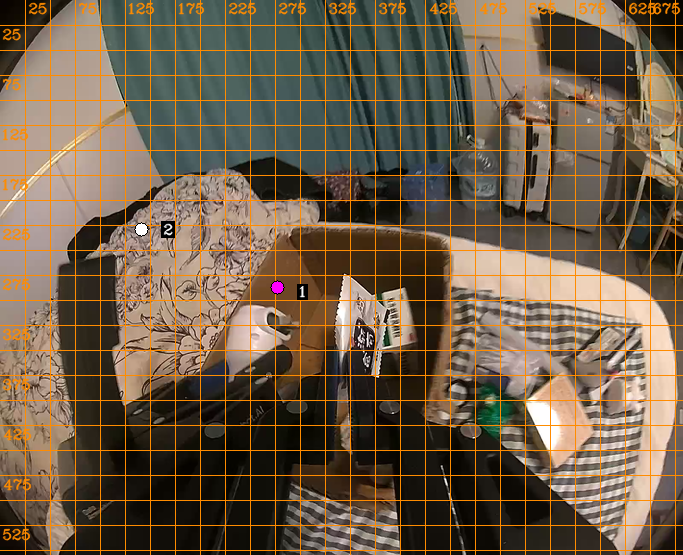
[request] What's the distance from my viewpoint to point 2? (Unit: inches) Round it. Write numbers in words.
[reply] Sixteen inches.
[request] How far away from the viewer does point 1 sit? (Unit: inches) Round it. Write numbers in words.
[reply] Fourteen inches.
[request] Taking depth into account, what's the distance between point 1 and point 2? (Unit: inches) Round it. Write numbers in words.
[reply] Thirteen inches.
